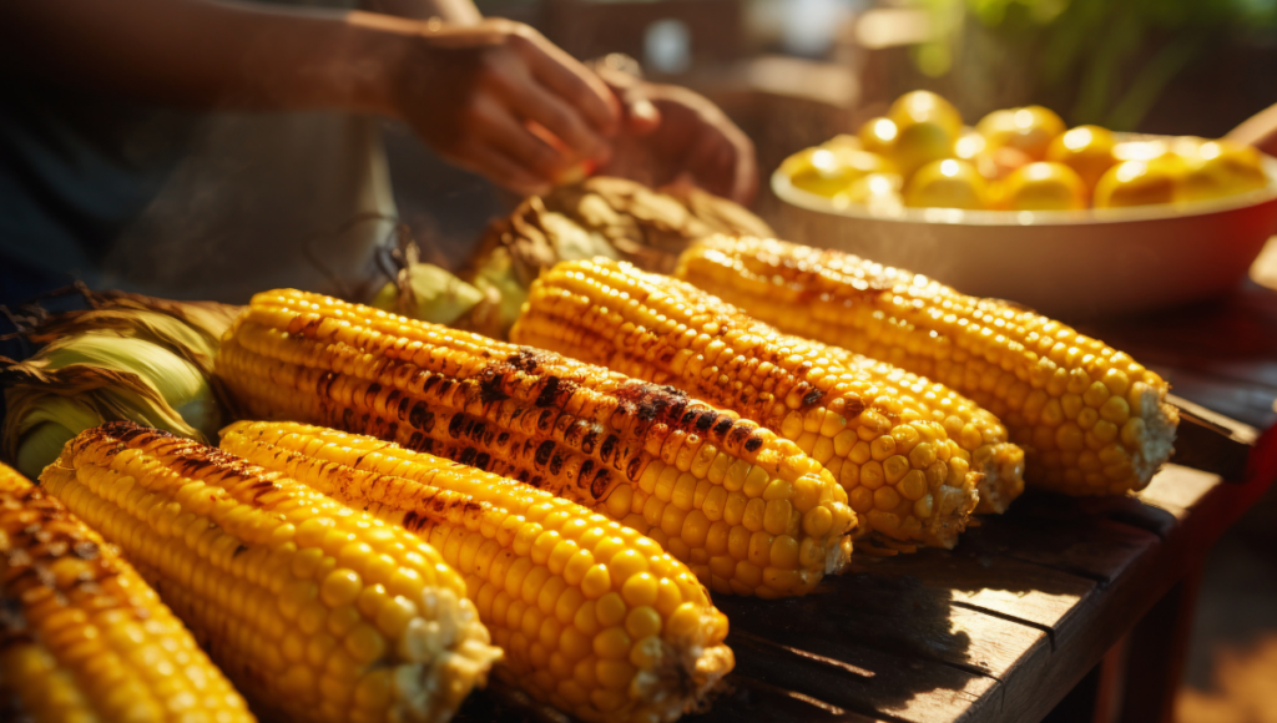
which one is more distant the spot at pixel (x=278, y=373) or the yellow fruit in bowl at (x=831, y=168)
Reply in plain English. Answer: Given the spot at pixel (x=278, y=373) and the yellow fruit in bowl at (x=831, y=168), the farther one from the lens is the yellow fruit in bowl at (x=831, y=168).
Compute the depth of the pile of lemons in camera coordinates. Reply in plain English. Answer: The z-distance from the camera to the pile of lemons is 52.3 centimetres.
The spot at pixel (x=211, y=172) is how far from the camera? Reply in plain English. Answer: The range from the camera to the spot at pixel (x=211, y=172) is 50.9 centimetres.
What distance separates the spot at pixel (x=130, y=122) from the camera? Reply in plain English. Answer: The image puts the spot at pixel (x=130, y=122) at a depth of 47.6 centimetres.
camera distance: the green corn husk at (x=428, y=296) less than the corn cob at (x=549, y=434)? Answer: No.
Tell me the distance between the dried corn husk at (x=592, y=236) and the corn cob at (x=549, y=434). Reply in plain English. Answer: The actual distance between the dried corn husk at (x=592, y=236) and the corn cob at (x=549, y=434) is close to 21.5 centimetres.
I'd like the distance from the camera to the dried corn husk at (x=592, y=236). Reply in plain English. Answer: The dried corn husk at (x=592, y=236) lies at roughly 46.9 centimetres from the camera.
